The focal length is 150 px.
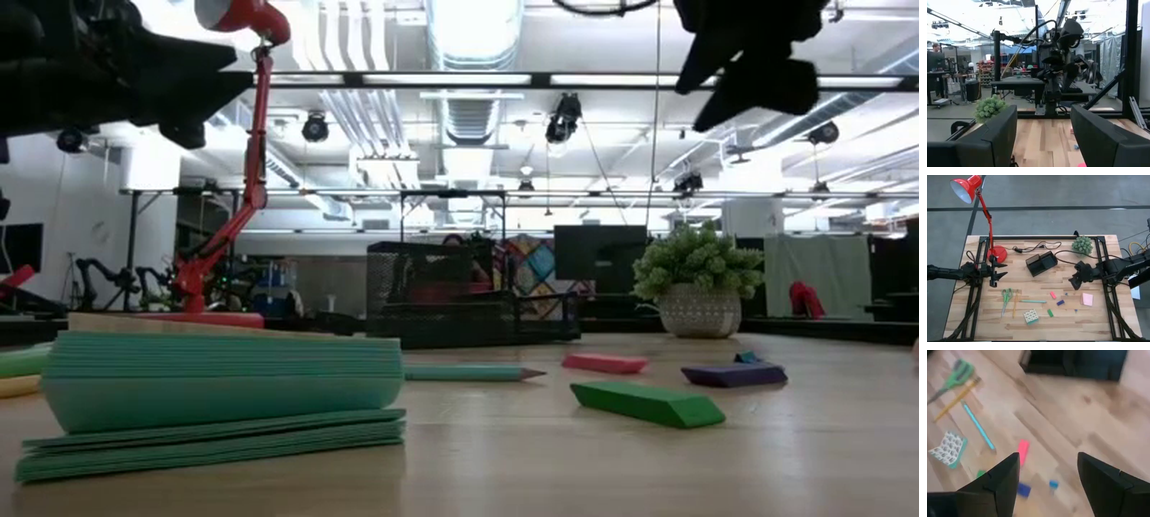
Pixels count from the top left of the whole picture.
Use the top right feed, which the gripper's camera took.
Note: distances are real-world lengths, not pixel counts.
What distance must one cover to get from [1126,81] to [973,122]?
2.424 ft

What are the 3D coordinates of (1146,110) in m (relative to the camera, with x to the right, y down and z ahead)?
(0.566, 0.143, 0.813)

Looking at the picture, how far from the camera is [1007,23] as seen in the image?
4.786 metres

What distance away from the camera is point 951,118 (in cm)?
286.4

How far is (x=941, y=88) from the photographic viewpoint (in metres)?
3.663

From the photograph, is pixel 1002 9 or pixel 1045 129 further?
pixel 1002 9

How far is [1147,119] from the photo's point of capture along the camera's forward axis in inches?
30.08

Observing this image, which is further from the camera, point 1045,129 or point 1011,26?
point 1011,26

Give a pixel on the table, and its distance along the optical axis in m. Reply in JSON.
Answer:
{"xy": [1042, 134], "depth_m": 0.597}

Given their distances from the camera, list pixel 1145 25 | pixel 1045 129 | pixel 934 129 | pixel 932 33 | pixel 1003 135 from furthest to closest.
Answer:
pixel 932 33 > pixel 1145 25 > pixel 934 129 > pixel 1045 129 > pixel 1003 135

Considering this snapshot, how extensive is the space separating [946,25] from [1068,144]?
5532mm

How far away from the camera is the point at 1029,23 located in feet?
15.608

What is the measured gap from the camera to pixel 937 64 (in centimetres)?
390.1

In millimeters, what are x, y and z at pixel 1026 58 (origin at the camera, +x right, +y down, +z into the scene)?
(-343, -719, 4287)

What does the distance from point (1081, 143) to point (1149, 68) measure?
14.388 ft

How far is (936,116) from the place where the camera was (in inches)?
115.00

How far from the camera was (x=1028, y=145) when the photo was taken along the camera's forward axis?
522mm

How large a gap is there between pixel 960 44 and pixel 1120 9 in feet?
16.576
